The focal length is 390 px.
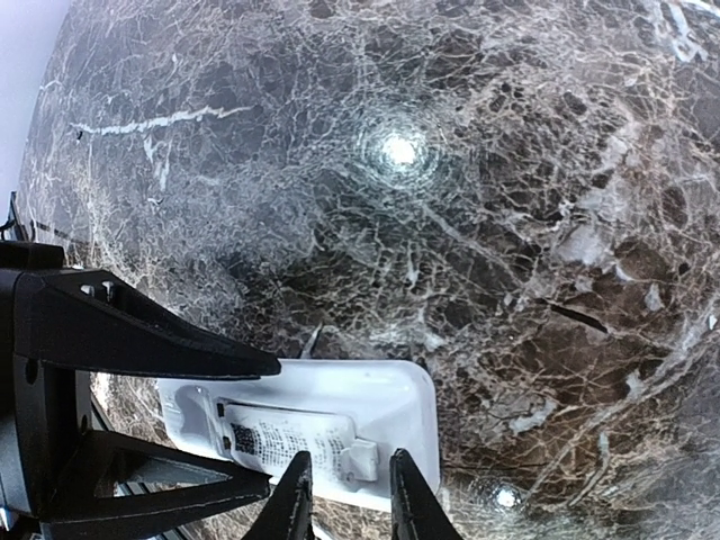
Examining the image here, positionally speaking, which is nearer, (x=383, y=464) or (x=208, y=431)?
(x=383, y=464)

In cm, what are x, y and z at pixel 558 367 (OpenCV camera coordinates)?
(5.7, 2.6, 9.3)

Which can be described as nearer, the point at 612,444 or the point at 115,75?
the point at 612,444

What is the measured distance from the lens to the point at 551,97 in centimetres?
9.1

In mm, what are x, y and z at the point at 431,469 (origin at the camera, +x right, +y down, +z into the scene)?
(24, 58, 100)

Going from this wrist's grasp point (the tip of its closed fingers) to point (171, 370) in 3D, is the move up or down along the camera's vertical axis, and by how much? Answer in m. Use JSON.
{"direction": "up", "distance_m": 0.025}

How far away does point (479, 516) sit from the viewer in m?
0.103

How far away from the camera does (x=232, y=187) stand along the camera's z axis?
15.7 centimetres

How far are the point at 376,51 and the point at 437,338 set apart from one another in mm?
99

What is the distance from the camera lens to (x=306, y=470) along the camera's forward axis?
0.082 metres

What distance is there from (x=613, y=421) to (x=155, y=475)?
0.515 feet

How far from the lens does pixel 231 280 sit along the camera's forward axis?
15.7 cm

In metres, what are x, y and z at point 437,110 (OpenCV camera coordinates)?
(0.027, -0.049, 0.110)

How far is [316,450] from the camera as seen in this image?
0.346 ft

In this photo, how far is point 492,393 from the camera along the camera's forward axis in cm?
10.3

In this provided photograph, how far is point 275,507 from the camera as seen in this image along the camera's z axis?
6.6 centimetres

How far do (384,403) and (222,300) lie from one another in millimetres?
90

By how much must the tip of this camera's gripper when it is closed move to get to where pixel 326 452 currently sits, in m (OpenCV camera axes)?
(-0.007, 0.001, 0.011)

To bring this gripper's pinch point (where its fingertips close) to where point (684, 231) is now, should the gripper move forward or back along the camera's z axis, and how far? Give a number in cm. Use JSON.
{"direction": "back", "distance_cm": 2.0}

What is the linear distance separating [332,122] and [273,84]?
0.123 ft

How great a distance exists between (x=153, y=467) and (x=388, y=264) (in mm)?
116

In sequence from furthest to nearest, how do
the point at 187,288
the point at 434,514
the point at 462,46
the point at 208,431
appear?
the point at 187,288 > the point at 208,431 > the point at 462,46 > the point at 434,514

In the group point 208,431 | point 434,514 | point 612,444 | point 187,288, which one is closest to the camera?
point 434,514

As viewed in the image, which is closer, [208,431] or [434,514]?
[434,514]

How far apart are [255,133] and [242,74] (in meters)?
0.034

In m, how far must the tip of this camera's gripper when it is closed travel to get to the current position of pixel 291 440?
0.024

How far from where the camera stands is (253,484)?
0.115 meters
